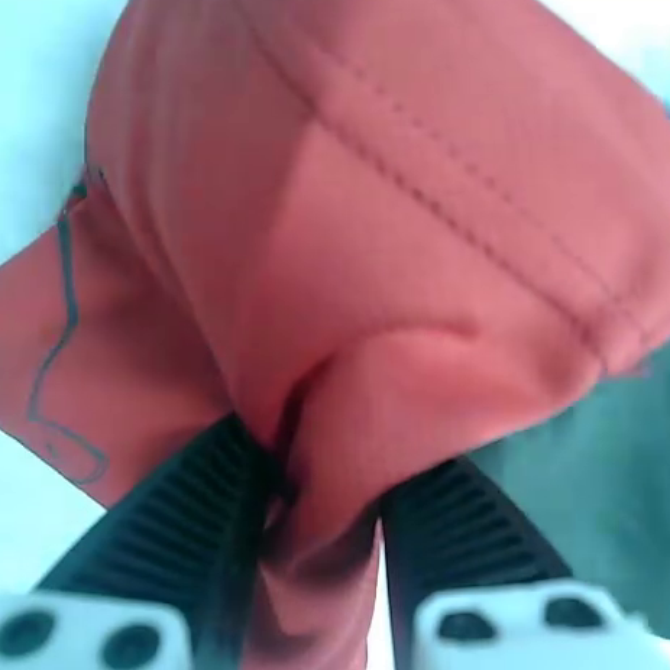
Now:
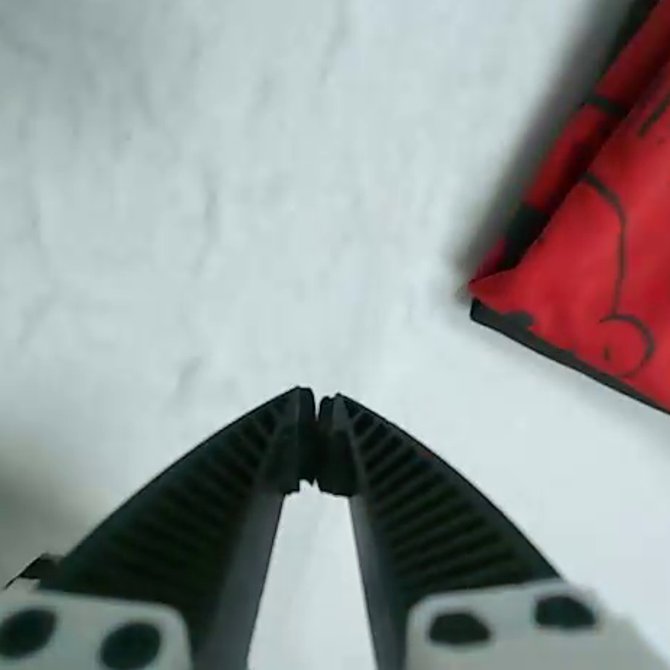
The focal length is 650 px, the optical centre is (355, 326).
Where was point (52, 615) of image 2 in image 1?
on the gripper
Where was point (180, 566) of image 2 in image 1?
on the gripper
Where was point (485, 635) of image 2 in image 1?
on the gripper
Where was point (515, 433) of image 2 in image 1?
hidden
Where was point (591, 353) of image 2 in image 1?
hidden
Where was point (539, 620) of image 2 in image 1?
on the gripper
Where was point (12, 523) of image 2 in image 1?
out of view
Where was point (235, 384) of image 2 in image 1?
hidden
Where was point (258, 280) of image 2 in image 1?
hidden
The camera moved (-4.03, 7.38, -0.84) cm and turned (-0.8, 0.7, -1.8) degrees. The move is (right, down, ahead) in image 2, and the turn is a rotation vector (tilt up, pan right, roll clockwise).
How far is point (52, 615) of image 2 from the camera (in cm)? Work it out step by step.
Match in image 1: it moves with the camera, so can't triangulate
Estimated depth ≈ 7.3 cm
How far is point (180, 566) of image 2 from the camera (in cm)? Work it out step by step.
Match in image 1: it moves with the camera, so can't triangulate
Estimated depth ≈ 8.7 cm
